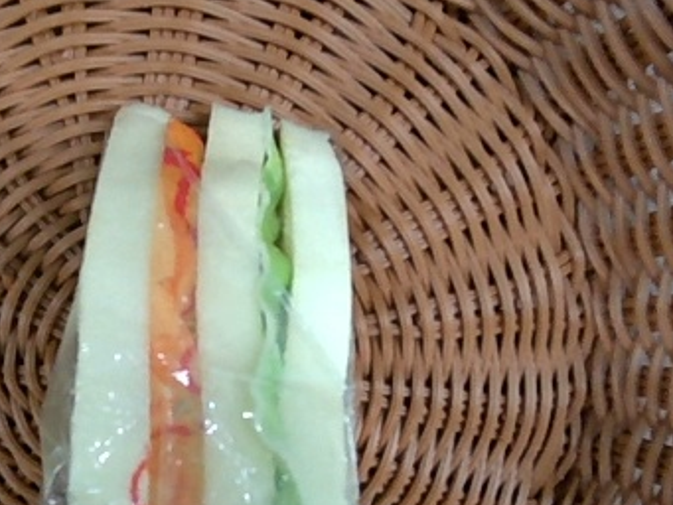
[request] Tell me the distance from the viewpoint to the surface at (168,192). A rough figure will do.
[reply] 14 cm
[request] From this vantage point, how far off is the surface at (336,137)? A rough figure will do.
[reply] 18 cm
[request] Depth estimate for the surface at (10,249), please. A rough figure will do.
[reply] 18 cm
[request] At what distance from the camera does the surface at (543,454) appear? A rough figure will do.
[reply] 20 cm
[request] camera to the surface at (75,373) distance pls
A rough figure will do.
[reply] 12 cm
